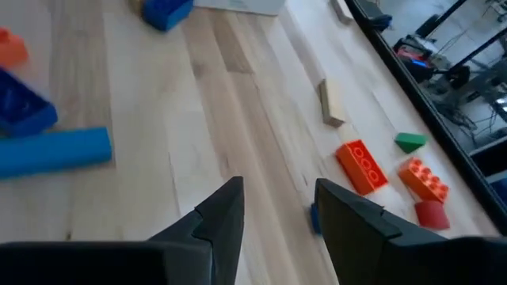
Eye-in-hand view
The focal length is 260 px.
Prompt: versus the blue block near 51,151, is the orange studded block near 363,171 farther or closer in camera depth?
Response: farther

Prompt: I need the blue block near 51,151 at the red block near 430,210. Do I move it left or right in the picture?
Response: right

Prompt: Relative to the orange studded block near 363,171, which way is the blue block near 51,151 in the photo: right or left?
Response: left

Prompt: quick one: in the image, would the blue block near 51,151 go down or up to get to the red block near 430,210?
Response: down

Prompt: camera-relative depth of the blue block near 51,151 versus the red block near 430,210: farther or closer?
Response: closer

